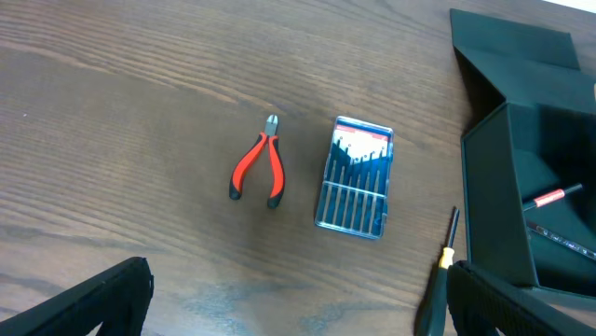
Question: How big is the sideways gap from the hand to the yellow collar seen at (448, 253), and which way in inches? Tell me briefly.
Answer: Approximately 6.0 inches to the right.

Question: Relative to my gripper, is the blue-and-white bit case seen at (354, 177) on the left or the right? Tell me briefly.
Answer: The answer is right.

Question: Would moving the gripper 4.5 inches in its pointing direction leave it still before the blue-and-white bit case seen at (354, 177)? Yes or no?
Answer: yes

